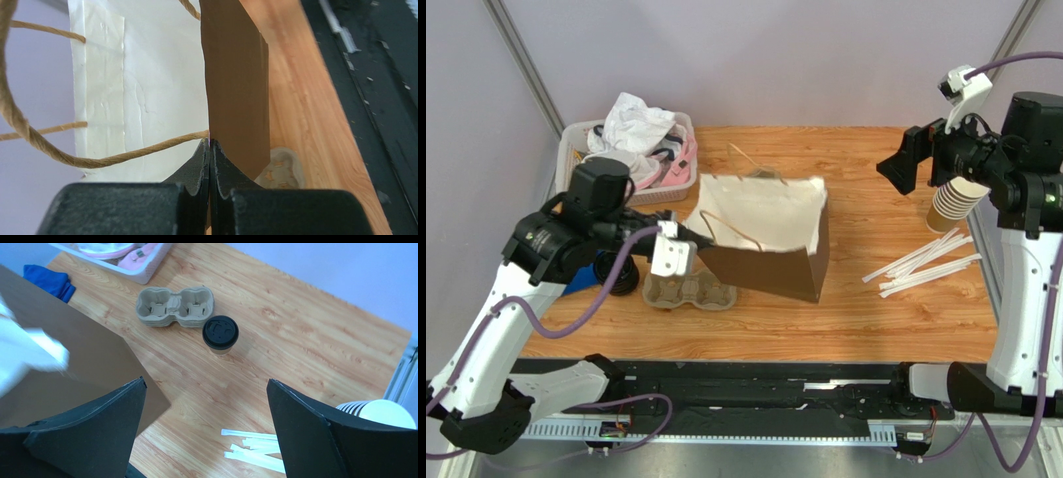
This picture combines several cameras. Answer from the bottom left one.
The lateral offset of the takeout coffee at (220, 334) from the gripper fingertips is 0.034 m to the right.
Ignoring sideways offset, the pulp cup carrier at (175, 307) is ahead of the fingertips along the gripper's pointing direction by 0.380 m.
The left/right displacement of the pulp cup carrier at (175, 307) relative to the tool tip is 0.080 m to the left.
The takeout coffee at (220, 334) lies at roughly 0.499 m from the camera.
